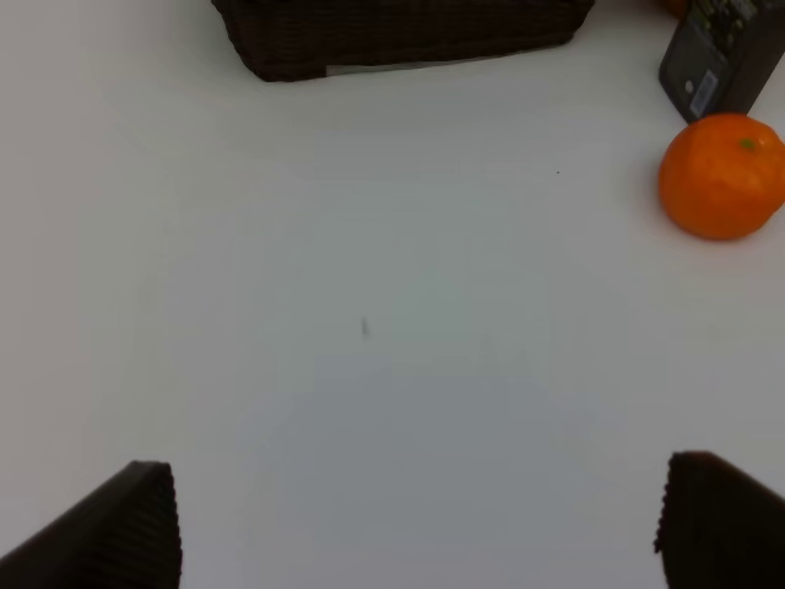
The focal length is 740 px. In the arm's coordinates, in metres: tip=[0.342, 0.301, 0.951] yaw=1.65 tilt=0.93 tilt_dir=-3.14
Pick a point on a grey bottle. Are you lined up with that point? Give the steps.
Grey bottle: pixel (725, 54)
Going straight down, the gripper lands: below the image
Offset right in the image ~ 0.214 m
Offset up in the image ~ 0.315 m
Image right, in the arm's axes = (cos(yaw), sin(yaw)) = (cos(1.65), sin(1.65)) = (-0.079, 0.997)
Image up, in the arm's axes = (-sin(yaw), cos(yaw)) = (-0.997, -0.079)
Move = offset right * image right + offset up * image up = 0.214 * (-0.079, 0.997) + 0.315 * (-0.997, -0.079) = (-0.331, 0.188) m
Goal = tip + move = (0.342, 0.301) + (-0.331, 0.188) = (0.011, 0.489) m
Length of the move = sqrt((-0.331)**2 + 0.188**2) = 0.381 m
Lined up (within 0.02 m)? 0.381 >= 0.02, so no
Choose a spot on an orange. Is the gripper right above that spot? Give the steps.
Orange: pixel (723, 177)
Going straight down, the gripper lands: below the image
Offset right in the image ~ 0.203 m
Offset up in the image ~ 0.237 m
Image right, in the arm's axes = (cos(yaw), sin(yaw)) = (cos(1.65), sin(1.65)) = (-0.079, 0.997)
Image up, in the arm's axes = (-sin(yaw), cos(yaw)) = (-0.997, -0.079)
Move = offset right * image right + offset up * image up = 0.203 * (-0.079, 0.997) + 0.237 * (-0.997, -0.079) = (-0.252, 0.184) m
Goal = tip + move = (0.342, 0.301) + (-0.252, 0.184) = (0.090, 0.485) m
Length of the move = sqrt((-0.252)**2 + 0.184**2) = 0.312 m
Lined up (within 0.02 m)? 0.312 >= 0.02, so no
